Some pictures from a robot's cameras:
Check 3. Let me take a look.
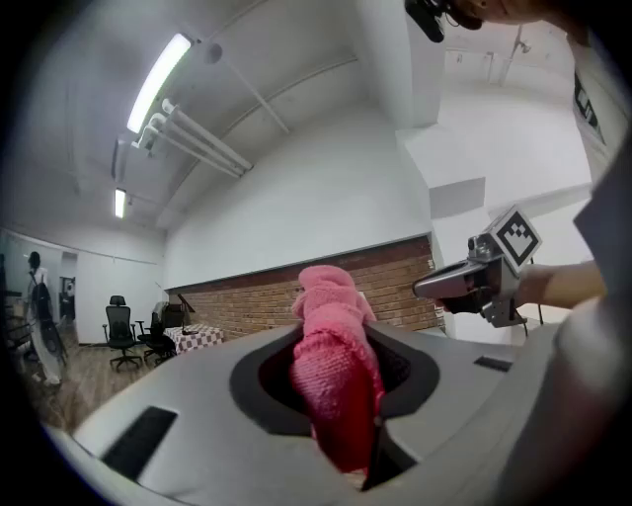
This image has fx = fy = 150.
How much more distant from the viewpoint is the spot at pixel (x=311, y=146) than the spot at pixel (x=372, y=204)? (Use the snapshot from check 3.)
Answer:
1.1 feet
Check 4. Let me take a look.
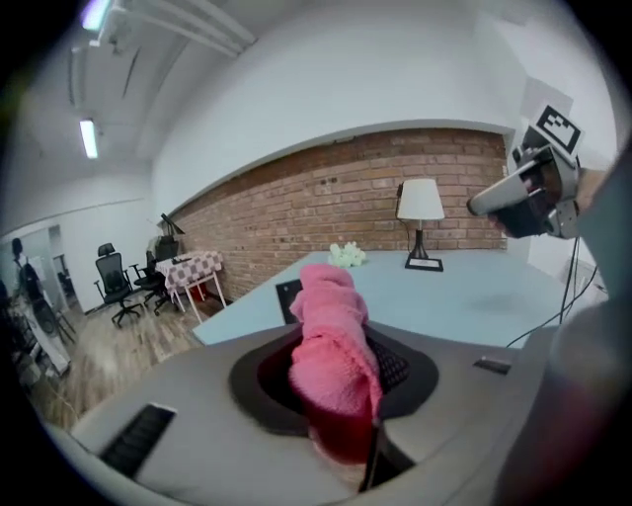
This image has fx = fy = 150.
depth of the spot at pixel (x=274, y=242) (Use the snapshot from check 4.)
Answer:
3.7 feet
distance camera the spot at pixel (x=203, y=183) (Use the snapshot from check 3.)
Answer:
6.7 feet
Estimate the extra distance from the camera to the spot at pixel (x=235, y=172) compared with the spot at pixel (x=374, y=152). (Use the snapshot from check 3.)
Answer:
2.1 feet
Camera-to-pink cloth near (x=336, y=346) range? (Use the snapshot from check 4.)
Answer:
0.2 feet
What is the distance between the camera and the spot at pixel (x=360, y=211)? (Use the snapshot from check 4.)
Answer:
2.7 feet
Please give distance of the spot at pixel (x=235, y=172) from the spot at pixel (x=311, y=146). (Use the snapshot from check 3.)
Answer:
3.6 feet
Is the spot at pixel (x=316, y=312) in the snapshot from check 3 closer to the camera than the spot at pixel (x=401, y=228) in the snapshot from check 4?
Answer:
yes
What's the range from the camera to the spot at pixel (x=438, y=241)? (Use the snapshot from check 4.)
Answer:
2.3 feet
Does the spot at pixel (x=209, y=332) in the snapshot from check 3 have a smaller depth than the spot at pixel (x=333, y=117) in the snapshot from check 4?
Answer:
no
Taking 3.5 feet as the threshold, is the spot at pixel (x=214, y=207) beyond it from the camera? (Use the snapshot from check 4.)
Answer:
yes
